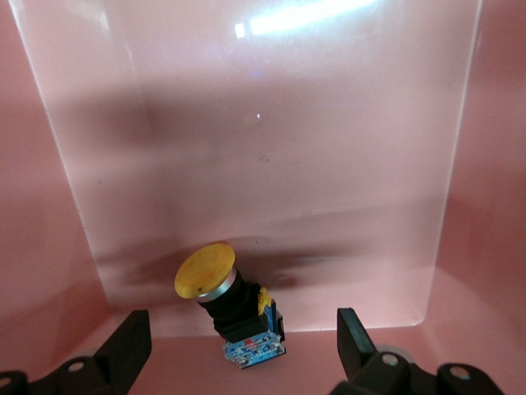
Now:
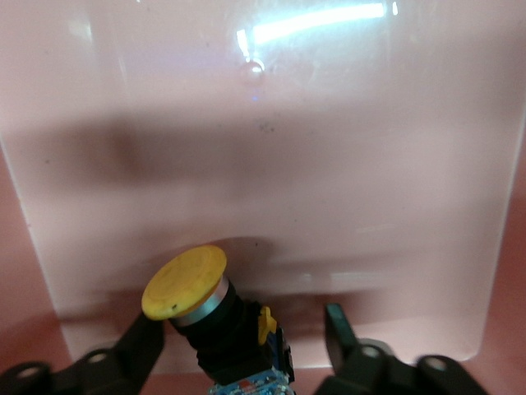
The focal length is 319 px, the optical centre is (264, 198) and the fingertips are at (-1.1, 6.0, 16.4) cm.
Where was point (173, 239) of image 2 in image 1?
[194, 237]
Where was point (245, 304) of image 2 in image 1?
[248, 286]
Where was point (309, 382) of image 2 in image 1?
[295, 342]
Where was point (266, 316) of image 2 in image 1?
[264, 294]
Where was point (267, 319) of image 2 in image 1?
[264, 296]
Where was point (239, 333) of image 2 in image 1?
[244, 306]
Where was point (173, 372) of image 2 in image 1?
[194, 335]
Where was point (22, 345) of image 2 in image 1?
[69, 311]
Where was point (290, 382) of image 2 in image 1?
[281, 341]
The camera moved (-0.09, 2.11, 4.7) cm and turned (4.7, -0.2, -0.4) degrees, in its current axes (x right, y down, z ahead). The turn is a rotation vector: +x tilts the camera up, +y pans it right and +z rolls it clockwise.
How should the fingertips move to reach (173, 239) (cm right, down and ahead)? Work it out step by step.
Match in image 1: (194, 237)
Lens distortion: small
Without the rotation = (194, 237) rotated by (-4.7, 0.2, 0.4) degrees = (194, 263)
Disparity in y = 263 - 239 = 24 px
Pixels from centre = 263 - 198 = 65 px
Depth = (focal length * move down - pixels from centre * move ahead) / disparity = (319 * 2.11 - 65 * 4.7) / 24 = (673.09 - 305.5) / 24 = 367.59 / 24 = 15.3 cm
Right of the camera = (x - centre x) * depth / focal length = (173 - 264) * 15.3 / 319 = -4.4 cm
Down from the camera = (y - centre y) * depth / focal length = (239 - 198) * 15.3 / 319 = 2.0 cm
From the fingertips = (right, down, depth) - fingertips = (-4.4, 2.0, 15.3) - (-1.1, 6.0, 16.4) = (-3.3, -4.0, -1.1) cm
Between the fingers? no
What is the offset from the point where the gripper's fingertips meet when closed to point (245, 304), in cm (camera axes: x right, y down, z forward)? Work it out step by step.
Match in image 1: (248, 286)
Lens distortion: small, but the point shifts too little to triangulate reliably
Estimated depth ~ 14.8 cm
Right of the camera = (x - centre x) * depth / focal length = (245 - 264) * 14.8 / 319 = -0.9 cm
Down from the camera = (y - centre y) * depth / focal length = (304 - 198) * 14.8 / 319 = 4.9 cm
From the fingertips = (right, down, depth) - fingertips = (-0.9, 4.9, 14.8) - (-1.1, 6.0, 16.4) = (0.2, -1.1, -1.6) cm
Between the fingers? maybe
